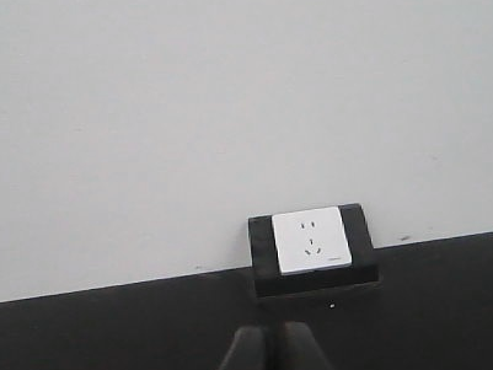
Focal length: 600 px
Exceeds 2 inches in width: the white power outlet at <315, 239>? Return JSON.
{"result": true}

